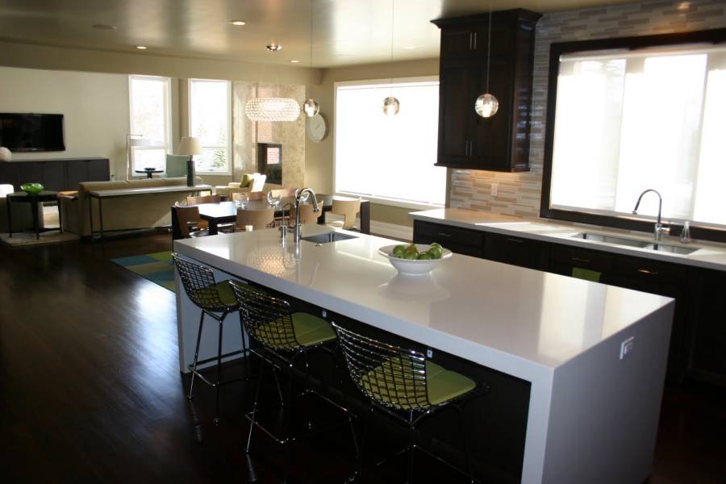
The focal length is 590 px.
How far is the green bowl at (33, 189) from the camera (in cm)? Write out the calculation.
Edges: (20, 188), (44, 188)
True size ≈ 33.1 cm
Size in the image = 44 − 20 = 24 px
Distance from the camera = focal length × true size ÷ size in the image = 590 × 33.1 ÷ 24 = 813.7 cm
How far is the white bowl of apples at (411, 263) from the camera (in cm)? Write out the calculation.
Edges: (378, 252), (452, 253)
True size ≈ 39.9 cm
Size in the image = √((452 − 378)² + (253 − 252)²) = 74 px
Distance from the camera = focal length × true size ÷ size in the image = 590 × 39.9 ÷ 74 = 318.1 cm
